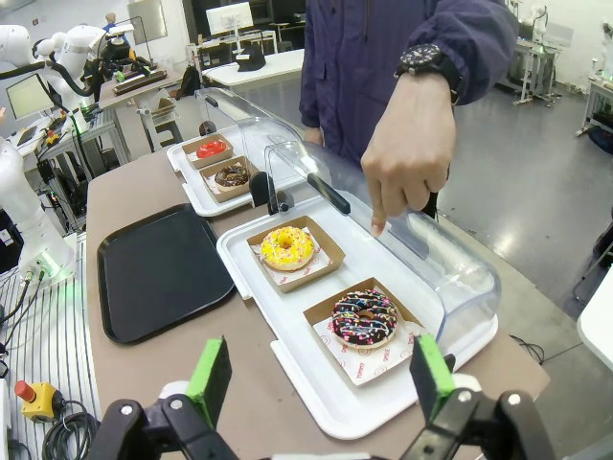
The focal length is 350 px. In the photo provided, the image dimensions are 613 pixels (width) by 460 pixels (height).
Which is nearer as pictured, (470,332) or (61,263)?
(470,332)

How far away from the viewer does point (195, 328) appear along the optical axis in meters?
0.528

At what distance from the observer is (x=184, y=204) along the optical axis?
2.590ft

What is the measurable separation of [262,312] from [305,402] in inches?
6.38

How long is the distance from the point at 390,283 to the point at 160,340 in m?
0.376

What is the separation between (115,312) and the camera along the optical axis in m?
0.571

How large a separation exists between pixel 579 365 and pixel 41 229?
1792 mm

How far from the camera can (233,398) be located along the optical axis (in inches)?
17.48

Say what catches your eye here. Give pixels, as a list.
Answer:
- table (125,196)

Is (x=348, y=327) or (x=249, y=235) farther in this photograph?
(x=249, y=235)

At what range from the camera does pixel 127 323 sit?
54.8cm

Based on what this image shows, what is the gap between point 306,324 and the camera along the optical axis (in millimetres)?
499

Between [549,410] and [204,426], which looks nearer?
[204,426]

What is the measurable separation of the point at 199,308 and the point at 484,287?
42.4cm

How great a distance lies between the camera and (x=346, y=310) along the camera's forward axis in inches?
18.59

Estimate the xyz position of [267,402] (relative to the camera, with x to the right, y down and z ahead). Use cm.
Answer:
(-4.5, 21.4, 43.1)

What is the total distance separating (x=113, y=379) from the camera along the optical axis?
466mm

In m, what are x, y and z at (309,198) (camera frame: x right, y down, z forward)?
(0.018, -0.087, 0.720)
